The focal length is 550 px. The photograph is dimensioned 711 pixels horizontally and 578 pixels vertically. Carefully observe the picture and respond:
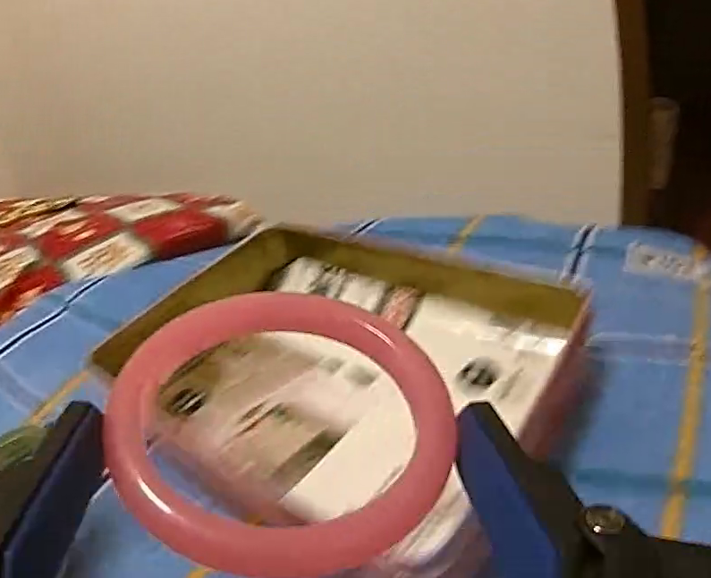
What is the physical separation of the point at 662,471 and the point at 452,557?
3.98 inches

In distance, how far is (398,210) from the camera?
4.735ft

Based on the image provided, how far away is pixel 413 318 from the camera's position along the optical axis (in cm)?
28.9

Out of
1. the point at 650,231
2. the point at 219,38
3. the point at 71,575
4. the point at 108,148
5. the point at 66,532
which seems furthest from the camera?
the point at 108,148

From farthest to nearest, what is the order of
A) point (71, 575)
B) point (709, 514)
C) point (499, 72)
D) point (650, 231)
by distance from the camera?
point (499, 72), point (650, 231), point (71, 575), point (709, 514)

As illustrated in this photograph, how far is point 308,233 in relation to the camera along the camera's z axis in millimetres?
312

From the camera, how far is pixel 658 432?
19.7 centimetres

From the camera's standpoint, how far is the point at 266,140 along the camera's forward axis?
147.5cm

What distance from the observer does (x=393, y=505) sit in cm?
10.3

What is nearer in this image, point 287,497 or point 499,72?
point 287,497

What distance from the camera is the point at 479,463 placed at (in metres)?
0.104

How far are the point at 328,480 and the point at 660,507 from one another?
0.134 m

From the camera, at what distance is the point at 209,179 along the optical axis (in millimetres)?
1634

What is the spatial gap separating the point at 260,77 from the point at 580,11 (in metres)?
0.835

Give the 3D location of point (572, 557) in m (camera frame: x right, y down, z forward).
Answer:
(0.034, 0.040, 0.071)

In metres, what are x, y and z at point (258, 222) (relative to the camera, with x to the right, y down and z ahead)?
(-0.114, -0.079, 0.637)

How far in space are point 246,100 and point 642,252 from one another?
1322mm

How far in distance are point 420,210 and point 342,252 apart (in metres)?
1.137

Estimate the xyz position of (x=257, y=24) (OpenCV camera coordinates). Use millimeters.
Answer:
(-238, -683, 1285)

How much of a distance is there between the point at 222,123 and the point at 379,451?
1440mm

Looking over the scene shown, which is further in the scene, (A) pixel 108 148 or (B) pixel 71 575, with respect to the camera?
(A) pixel 108 148

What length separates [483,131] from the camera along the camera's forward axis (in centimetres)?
123.4

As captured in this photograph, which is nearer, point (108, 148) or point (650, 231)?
point (650, 231)
